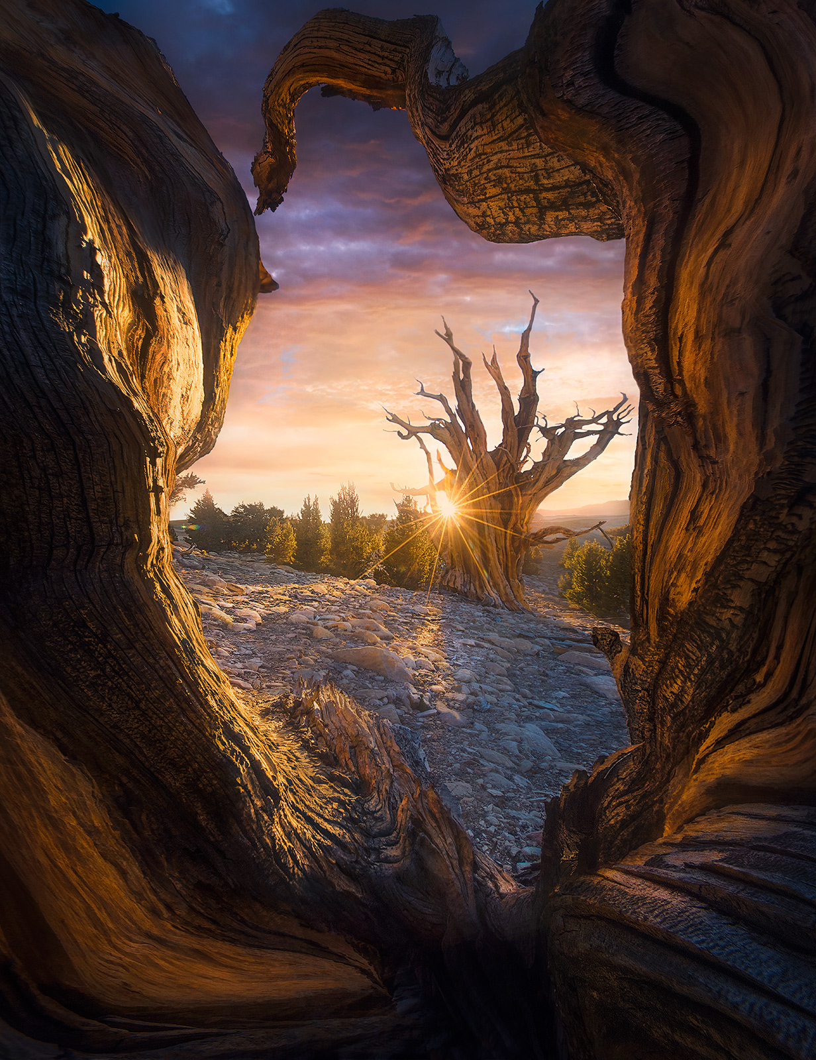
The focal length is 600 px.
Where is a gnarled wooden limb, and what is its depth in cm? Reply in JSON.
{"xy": [443, 123], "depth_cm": 123.9}
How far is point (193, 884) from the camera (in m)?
1.057
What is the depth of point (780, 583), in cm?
94.9
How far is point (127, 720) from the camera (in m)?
0.999
